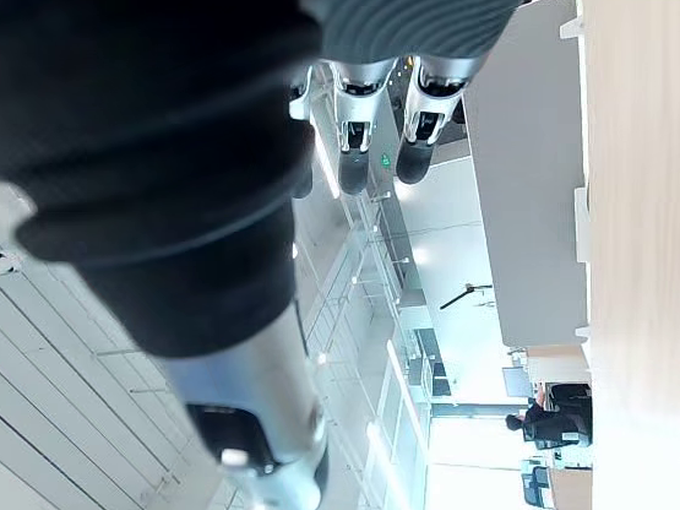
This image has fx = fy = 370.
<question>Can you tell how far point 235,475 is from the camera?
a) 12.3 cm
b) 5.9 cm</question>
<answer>b</answer>
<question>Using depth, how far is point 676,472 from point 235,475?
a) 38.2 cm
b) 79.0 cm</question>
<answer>a</answer>
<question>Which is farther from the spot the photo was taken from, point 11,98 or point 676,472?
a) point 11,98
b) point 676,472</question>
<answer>b</answer>
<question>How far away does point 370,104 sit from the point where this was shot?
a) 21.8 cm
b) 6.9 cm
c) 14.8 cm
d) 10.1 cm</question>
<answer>c</answer>
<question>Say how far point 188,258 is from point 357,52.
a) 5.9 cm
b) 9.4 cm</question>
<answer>a</answer>
